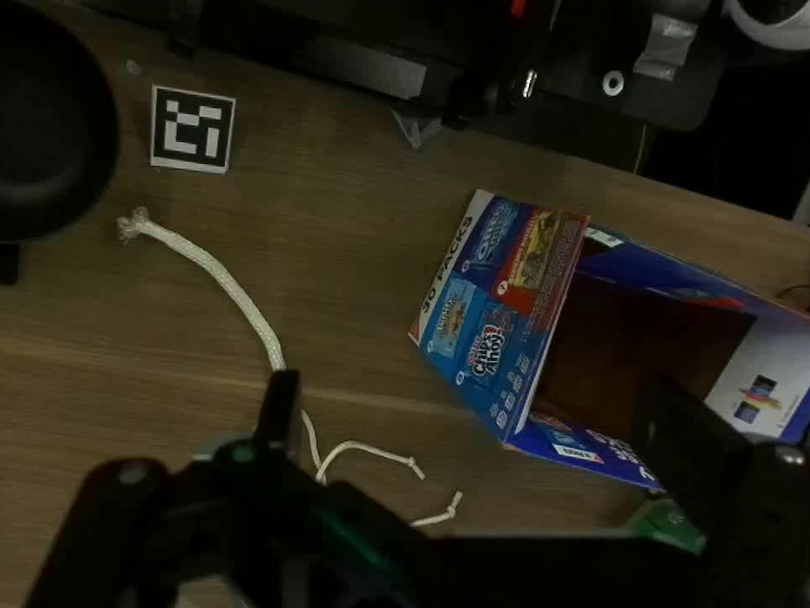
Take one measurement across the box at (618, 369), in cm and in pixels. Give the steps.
Real size ≈ 16.2 cm
Endpoints: (578, 466), (666, 254)
Apparent size = √((666 − 578)² + (466 − 254)²) = 230 px
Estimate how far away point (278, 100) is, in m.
0.55
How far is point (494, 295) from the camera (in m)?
0.49
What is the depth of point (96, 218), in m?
0.54
